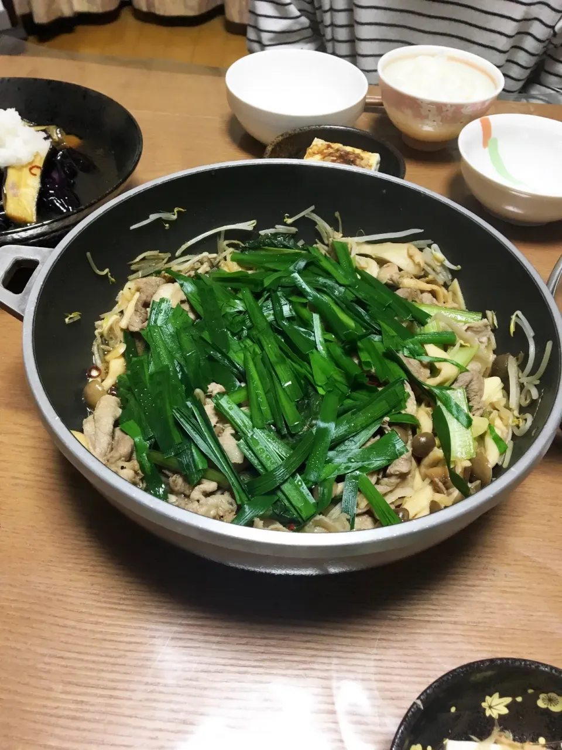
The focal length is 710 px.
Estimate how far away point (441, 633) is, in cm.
39.7
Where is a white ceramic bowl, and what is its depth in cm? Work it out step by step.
Position in the image: (294, 91)
Endpoints: (226, 94), (366, 89)
Apparent size = sqrt((366 - 226)**2 + (94 - 89)**2) = 140 px
Physical size ~ 13.4 cm
Depth = focal length * physical size / apparent size = 710 * 13.4 / 140 = 68.0 cm
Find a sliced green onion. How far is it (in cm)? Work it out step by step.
Position in the image: (322, 437)
Endpoints: (310, 484), (334, 390)
Apparent size = sqrt((334 - 310)**2 + (484 - 390)**2) = 97 px
Physical size ~ 5.6 cm
Depth = focal length * physical size / apparent size = 710 * 5.6 / 97 = 41.0 cm
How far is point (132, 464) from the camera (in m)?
0.420
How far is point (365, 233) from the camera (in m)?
0.540
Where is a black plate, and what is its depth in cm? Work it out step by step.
Position in the image: (336, 136)
Endpoints: (273, 140), (400, 154)
Apparent size = sqrt((400 - 273)**2 + (154 - 140)**2) = 128 px
Physical size ~ 10.8 cm
Depth = focal length * physical size / apparent size = 710 * 10.8 / 128 = 59.9 cm
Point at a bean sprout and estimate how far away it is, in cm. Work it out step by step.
Position in the image: (218, 229)
Endpoints: (175, 254), (256, 220)
Apparent size = sqrt((256 - 175)**2 + (254 - 220)**2) = 88 px
Physical size ~ 6.5 cm
Depth = focal length * physical size / apparent size = 710 * 6.5 / 88 = 52.4 cm
